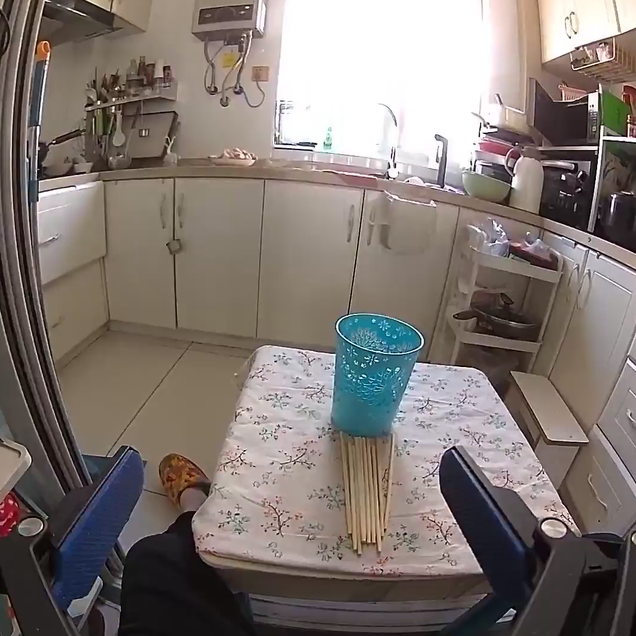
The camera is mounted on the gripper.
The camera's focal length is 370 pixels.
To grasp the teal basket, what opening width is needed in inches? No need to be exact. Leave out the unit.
4
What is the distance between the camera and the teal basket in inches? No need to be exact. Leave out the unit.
21
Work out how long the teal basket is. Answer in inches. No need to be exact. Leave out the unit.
8
